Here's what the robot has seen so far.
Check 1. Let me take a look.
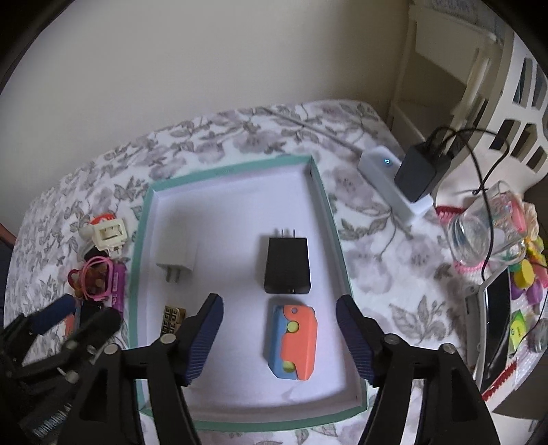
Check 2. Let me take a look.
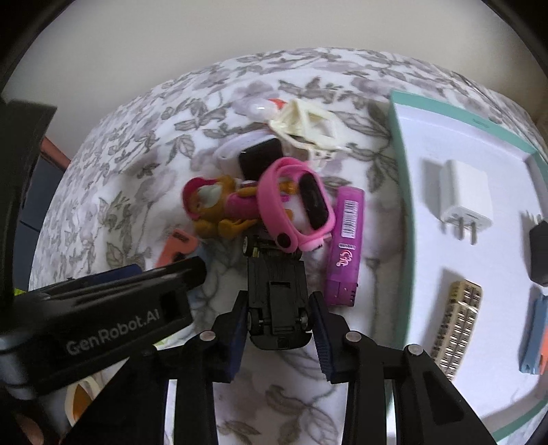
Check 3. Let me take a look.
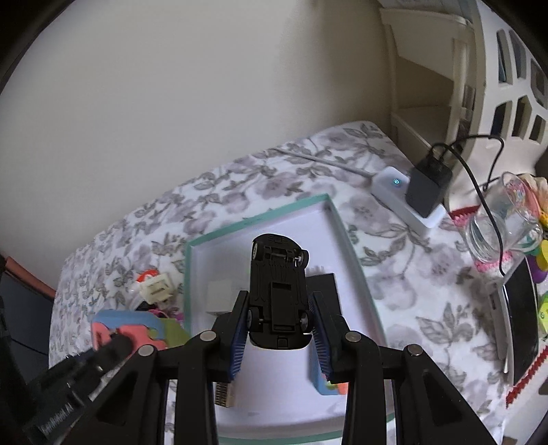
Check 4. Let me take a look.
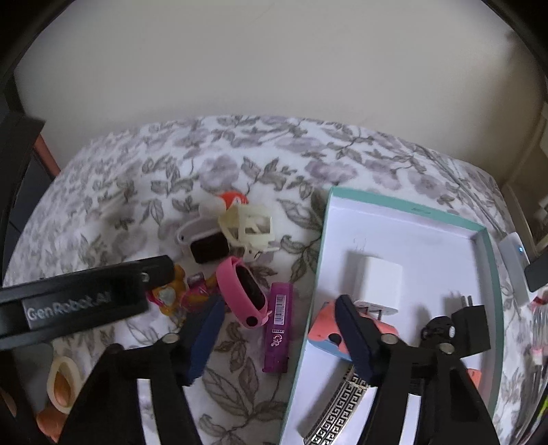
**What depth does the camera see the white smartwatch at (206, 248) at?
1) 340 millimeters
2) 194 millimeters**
2

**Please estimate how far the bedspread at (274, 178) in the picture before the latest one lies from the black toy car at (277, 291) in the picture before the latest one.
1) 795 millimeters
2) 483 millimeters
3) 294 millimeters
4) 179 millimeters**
3

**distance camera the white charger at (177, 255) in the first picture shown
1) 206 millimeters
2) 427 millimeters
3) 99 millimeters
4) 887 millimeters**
1

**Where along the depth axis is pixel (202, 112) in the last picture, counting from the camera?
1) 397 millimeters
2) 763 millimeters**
1

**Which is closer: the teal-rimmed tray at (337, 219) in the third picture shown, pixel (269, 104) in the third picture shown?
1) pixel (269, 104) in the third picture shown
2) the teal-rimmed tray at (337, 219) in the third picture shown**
2

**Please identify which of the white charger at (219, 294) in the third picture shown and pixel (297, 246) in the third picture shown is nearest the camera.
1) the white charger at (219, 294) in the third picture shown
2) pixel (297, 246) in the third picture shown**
2

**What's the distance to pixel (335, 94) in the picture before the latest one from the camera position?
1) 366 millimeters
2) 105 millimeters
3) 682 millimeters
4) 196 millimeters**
1

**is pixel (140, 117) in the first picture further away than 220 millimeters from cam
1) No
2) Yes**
2

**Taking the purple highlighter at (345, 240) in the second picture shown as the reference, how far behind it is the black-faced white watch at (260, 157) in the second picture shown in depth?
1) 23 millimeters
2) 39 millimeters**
1

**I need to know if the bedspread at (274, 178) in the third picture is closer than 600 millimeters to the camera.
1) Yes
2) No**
1

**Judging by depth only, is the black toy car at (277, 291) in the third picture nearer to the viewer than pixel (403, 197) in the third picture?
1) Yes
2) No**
1

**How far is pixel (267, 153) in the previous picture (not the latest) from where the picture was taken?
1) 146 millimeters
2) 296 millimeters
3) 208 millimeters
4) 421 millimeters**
4

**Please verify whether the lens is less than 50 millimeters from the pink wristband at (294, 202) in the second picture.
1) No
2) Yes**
1

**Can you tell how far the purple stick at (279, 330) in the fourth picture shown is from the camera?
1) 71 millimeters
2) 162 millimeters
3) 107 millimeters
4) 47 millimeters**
2

